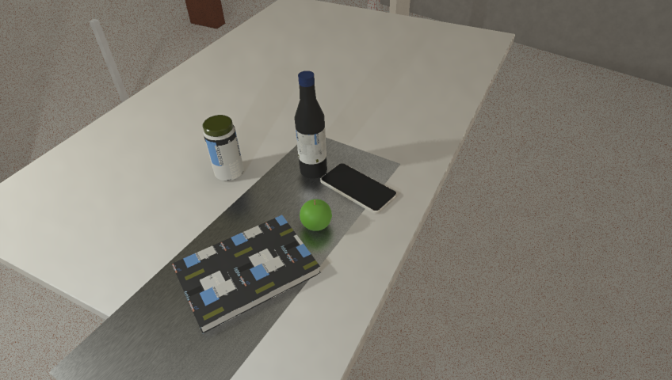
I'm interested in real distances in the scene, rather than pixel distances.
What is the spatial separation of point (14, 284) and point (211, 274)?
1536mm

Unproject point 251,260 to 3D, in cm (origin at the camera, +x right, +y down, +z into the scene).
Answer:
(-14.8, 12.3, 80.3)

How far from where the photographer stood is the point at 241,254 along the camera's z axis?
2.665 feet

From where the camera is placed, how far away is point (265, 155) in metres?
1.04

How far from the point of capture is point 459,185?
220.0 centimetres

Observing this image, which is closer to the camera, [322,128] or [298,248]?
[298,248]

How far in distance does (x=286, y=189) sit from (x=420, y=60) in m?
0.65

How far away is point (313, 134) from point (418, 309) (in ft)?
3.42

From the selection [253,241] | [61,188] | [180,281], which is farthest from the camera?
[61,188]

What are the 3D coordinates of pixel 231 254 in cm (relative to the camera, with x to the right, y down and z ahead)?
(-18.5, 11.5, 81.3)

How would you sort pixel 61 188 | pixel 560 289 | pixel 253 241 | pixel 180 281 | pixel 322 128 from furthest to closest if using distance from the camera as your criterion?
pixel 560 289
pixel 61 188
pixel 322 128
pixel 253 241
pixel 180 281

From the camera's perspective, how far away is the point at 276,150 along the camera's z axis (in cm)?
105.9

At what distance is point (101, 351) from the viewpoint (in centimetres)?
70.4

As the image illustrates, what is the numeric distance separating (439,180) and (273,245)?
380mm

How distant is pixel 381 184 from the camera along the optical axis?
3.118 feet

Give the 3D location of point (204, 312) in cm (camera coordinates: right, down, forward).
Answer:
(-21.0, 19.5, 72.8)

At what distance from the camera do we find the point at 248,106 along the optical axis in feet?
3.93

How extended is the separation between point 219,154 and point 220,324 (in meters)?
0.35

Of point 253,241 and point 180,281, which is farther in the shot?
point 253,241

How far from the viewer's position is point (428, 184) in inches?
37.75

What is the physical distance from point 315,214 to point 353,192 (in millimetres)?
130

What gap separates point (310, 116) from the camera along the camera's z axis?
34.71 inches
